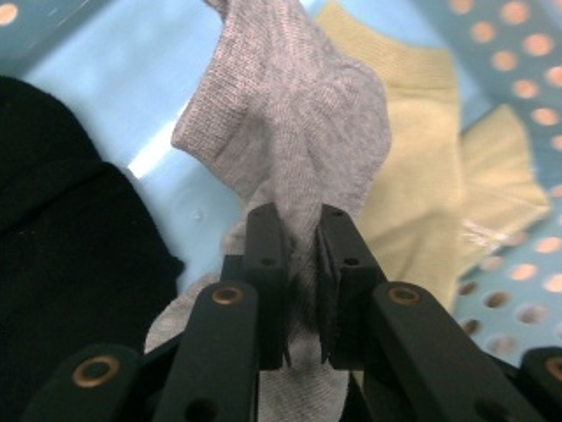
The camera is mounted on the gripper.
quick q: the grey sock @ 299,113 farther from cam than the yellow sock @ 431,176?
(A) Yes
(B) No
(B)
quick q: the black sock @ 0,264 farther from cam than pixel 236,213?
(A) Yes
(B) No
(B)
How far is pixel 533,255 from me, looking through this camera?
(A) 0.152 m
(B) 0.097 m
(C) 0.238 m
(A)
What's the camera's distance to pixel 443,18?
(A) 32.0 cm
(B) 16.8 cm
(B)
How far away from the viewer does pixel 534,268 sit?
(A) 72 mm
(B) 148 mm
(B)
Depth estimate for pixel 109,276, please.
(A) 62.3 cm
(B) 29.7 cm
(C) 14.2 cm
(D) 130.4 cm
(C)
